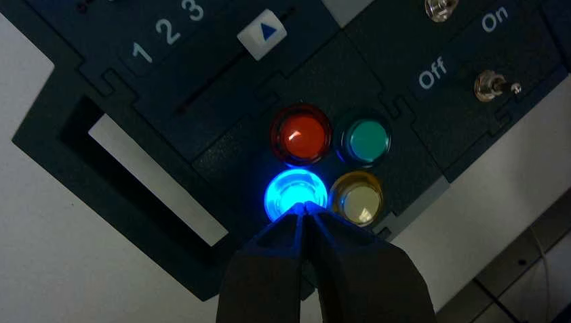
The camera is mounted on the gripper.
range to the lit blue button near [294, 191]: 142 millimeters
range to the spot at [69, 84]: 124 millimeters
range to the spot at [381, 272]: 73 millimeters
range to the spot at [345, 40]: 144 millimeters
range to the spot at [154, 50]: 128 millimeters
range to the spot at [39, 44]: 120 millimeters
